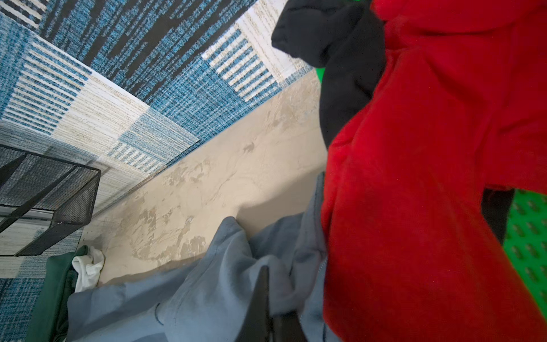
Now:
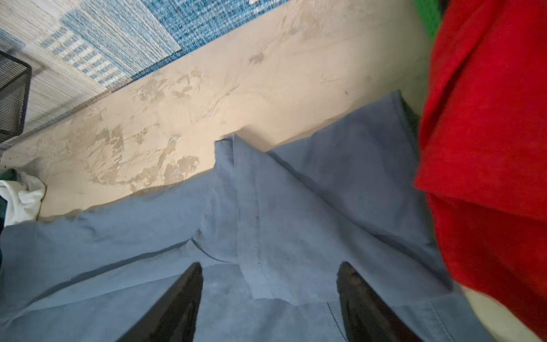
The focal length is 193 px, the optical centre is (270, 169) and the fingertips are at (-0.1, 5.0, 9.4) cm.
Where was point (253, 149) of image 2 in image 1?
[240, 232]
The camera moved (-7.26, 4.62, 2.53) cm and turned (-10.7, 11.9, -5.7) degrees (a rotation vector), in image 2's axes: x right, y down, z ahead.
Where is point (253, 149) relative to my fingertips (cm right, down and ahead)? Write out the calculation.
Same point in image 1: (240, 232)
Lens distortion: small
Without the rotation = (240, 232) rotated by (10.7, -11.9, 5.7) degrees = (195, 191)
Parallax in x = 195 − 253 = -58 px
Pixels from centre = 195 − 270 = -75 px
Depth = (focal length × move right − pixels from centre × move ahead) / parallax = (193 × (-7.26) − (-75) × 2.53) / (-58) = (-1401.18 − (-189.75)) / (-58) = -1211.43 / (-58) = 20.9 cm
Right of the camera ≈ -1.8 cm
Down from the camera ≈ -2.0 cm
Offset = (right, down, depth) − fingertips = (-1.8, -2.0, 20.9) − (-0.1, 5.0, 9.4) = (-1.7, -7.0, 11.5) cm
Between the fingers? no
